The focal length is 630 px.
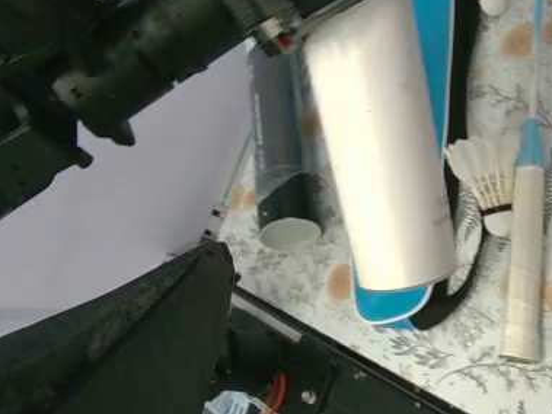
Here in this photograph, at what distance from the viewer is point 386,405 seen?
574 mm

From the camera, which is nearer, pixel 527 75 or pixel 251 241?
pixel 527 75

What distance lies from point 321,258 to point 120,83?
0.39 m

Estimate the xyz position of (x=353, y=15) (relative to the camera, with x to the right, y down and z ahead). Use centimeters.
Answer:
(4.3, -10.8, 34.9)

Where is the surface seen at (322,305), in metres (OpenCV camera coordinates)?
(0.052, 0.105, 0.684)

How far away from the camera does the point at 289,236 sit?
0.72 metres

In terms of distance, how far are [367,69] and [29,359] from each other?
291 millimetres

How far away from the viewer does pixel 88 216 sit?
0.90m

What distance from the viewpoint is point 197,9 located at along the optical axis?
34.8cm

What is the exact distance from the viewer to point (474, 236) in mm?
550

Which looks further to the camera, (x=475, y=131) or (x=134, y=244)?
(x=134, y=244)

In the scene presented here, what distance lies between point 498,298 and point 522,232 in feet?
0.21

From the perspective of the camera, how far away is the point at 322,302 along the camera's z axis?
685 mm

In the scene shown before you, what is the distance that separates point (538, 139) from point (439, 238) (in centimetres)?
20.4

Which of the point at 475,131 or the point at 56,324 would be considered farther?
the point at 475,131

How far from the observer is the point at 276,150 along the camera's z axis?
28.94 inches

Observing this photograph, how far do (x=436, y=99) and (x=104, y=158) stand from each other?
471 mm

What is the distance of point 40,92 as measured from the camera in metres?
0.37

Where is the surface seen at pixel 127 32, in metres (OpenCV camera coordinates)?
(-0.076, -0.093, 0.353)

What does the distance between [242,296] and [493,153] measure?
405 millimetres

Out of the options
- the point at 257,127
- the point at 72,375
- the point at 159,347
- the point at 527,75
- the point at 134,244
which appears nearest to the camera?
the point at 72,375

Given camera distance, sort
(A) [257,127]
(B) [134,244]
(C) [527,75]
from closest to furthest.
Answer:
(C) [527,75]
(A) [257,127]
(B) [134,244]

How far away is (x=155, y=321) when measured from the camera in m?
0.12
